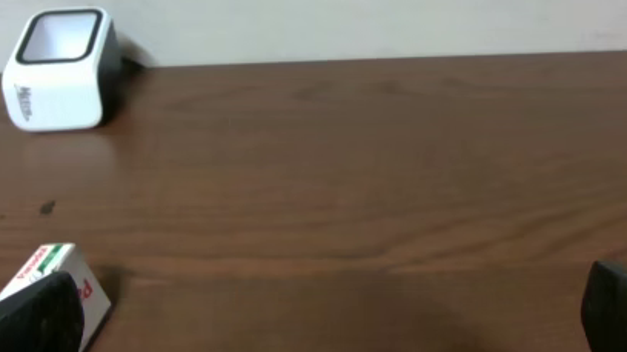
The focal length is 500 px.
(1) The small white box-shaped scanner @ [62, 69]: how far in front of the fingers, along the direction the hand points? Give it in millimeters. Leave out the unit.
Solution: 368
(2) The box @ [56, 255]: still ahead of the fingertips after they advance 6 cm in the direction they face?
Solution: Yes
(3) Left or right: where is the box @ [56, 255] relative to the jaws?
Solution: left
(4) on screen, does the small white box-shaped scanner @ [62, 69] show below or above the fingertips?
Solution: Above
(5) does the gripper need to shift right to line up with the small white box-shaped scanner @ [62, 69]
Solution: No
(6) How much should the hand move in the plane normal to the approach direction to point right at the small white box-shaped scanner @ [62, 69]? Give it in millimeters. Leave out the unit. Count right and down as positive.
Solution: (-244, 69)
